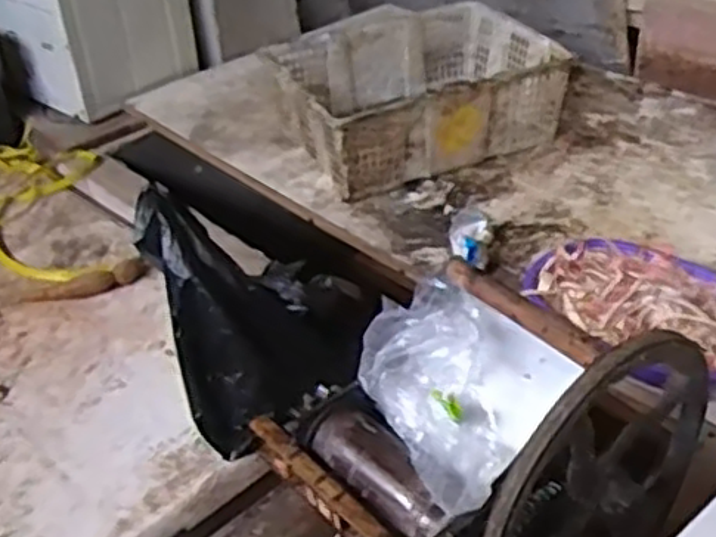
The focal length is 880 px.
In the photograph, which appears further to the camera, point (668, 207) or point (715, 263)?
point (668, 207)

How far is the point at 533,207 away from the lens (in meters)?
1.414

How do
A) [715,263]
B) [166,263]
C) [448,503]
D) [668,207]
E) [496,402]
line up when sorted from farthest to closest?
1. [668,207]
2. [715,263]
3. [166,263]
4. [496,402]
5. [448,503]

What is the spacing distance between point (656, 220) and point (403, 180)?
0.407m

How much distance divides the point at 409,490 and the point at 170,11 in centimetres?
136.8

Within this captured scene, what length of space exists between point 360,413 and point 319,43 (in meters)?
1.012

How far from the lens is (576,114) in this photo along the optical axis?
1651 millimetres

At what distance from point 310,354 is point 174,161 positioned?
829 millimetres

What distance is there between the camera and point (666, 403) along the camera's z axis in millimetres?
693

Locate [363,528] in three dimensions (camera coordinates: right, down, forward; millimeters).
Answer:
(5, 198, 680)

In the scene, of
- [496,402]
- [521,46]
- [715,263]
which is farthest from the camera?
[521,46]

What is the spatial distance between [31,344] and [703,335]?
899 mm

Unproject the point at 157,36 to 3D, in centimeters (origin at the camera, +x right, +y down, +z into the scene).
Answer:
(-40.5, -47.0, 177.8)

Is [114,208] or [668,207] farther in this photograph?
[114,208]

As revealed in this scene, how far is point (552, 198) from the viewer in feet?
4.693

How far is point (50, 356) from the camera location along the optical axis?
1249mm

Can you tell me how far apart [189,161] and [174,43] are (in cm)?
27.3

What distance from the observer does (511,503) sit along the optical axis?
0.592m

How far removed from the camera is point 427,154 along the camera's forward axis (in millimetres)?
1458

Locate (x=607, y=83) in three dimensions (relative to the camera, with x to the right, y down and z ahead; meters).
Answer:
(0.498, -0.370, 1.740)

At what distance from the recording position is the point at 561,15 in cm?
185.8

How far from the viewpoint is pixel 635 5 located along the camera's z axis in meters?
1.718

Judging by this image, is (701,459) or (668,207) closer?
(701,459)
